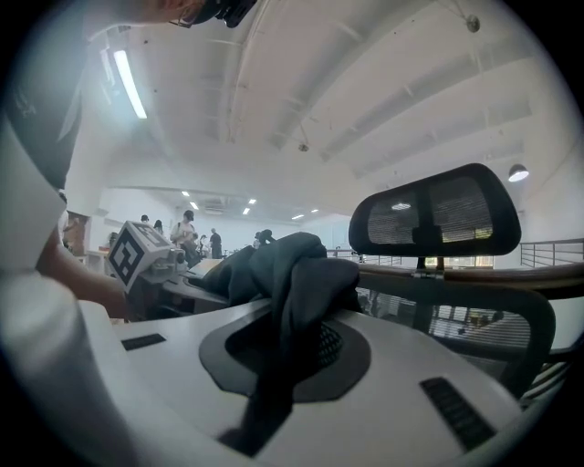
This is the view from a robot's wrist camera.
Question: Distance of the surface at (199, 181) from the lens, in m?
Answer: 2.60 meters

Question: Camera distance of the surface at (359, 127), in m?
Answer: 2.60 meters

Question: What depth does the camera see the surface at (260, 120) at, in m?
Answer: 2.42 meters

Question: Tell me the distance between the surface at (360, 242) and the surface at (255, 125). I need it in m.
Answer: 3.35 meters

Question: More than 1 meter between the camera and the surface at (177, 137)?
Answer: Yes

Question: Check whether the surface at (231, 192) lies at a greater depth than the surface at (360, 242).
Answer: Yes

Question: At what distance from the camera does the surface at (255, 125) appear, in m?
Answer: 2.53 meters

